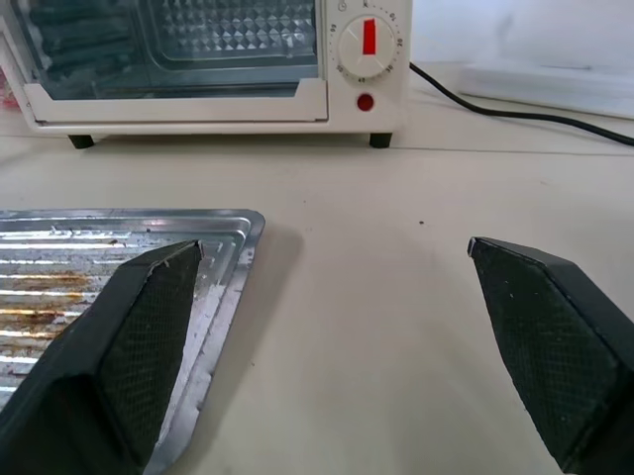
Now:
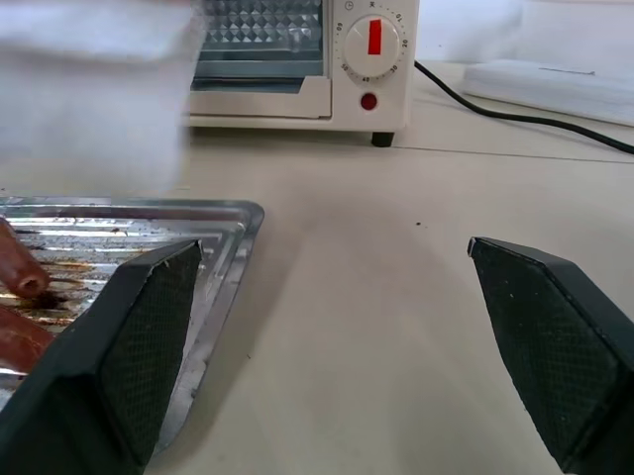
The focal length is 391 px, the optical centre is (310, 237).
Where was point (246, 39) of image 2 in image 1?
[239, 46]
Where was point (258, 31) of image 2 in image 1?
[251, 37]
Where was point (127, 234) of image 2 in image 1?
[125, 245]
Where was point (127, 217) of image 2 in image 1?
[125, 228]
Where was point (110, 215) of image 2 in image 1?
[108, 227]
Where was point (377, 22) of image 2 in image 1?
[371, 22]
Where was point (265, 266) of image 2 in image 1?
[267, 273]
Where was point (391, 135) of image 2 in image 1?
[389, 135]
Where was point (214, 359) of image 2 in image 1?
[218, 370]
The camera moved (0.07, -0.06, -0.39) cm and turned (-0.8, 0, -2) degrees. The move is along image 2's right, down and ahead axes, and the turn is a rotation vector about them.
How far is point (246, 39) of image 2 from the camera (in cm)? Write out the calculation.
Match in image 1: (239, 46)
Lens distortion: small
With the camera's turn undone = (239, 46) rotated by (0.8, 0, 2) degrees = (245, 37)
Parallax in y = 37 - 39 = -2 px, too small to triangulate
Depth by eye ≈ 42.8 cm
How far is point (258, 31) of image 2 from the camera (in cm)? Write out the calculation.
Match in image 1: (251, 37)
Lens distortion: small
With the camera's turn undone = (251, 37) rotated by (0.8, 0, 2) degrees = (258, 28)
Parallax in y = 28 - 31 = -3 px, too small to triangulate
Depth by eye ≈ 42.2 cm
